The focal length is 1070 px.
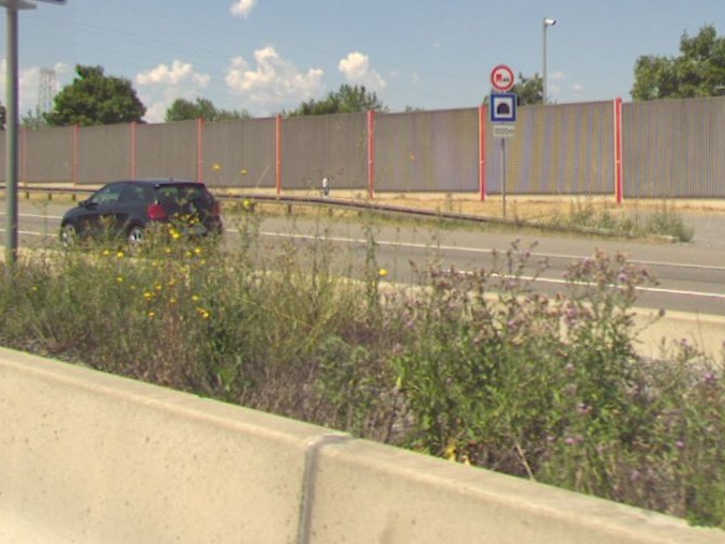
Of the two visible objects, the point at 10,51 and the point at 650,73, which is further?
the point at 650,73

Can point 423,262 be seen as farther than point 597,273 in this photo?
Yes

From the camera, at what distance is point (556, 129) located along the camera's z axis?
35822 millimetres

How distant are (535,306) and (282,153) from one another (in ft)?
116

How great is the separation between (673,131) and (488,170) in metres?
7.81

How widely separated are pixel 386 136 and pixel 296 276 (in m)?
26.2

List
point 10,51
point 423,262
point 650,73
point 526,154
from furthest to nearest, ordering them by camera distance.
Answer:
point 650,73 > point 526,154 > point 423,262 > point 10,51

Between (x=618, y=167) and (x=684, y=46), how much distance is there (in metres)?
15.4

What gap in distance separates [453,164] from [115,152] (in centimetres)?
2418

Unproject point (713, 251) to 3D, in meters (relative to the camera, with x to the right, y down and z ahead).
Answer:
(7.22, -0.37, 21.42)

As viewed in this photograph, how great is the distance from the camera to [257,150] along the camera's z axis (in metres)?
48.3

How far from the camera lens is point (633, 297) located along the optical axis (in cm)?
1337

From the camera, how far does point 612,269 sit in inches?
700

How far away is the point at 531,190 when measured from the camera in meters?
36.9

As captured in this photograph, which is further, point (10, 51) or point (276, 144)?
point (276, 144)

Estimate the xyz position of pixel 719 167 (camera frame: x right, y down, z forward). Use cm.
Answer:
(1087, -301, 3140)

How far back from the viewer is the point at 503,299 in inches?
528

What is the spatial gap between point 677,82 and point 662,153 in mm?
14680

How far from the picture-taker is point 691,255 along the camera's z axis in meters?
20.3

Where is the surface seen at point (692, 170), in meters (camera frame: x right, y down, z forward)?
(10.24, -2.99, 32.07)

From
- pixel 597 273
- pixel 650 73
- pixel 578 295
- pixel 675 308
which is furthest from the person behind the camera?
pixel 650 73

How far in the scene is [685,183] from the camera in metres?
32.2

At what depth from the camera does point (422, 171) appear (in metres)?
40.7
